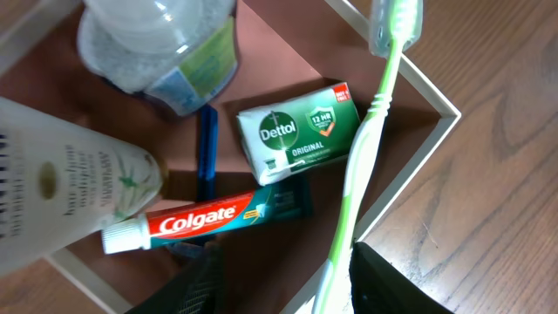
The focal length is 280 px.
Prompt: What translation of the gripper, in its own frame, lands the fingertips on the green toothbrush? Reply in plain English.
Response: Looks like 5.3 cm to the right, 7.1 cm up and 7.3 cm forward.

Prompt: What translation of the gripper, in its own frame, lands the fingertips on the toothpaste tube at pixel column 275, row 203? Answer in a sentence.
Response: Move the gripper 0.4 cm to the left, 5.0 cm down and 10.1 cm forward.

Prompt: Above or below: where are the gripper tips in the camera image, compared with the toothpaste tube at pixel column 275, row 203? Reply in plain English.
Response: The gripper tips appear below the toothpaste tube at pixel column 275, row 203 in the camera image.

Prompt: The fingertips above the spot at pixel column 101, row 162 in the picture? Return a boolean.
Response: False.

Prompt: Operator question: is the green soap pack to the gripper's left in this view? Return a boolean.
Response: false

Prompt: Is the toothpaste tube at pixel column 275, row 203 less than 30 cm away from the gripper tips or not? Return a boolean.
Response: true

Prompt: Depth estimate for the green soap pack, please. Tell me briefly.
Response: Approximately 20.4 cm.

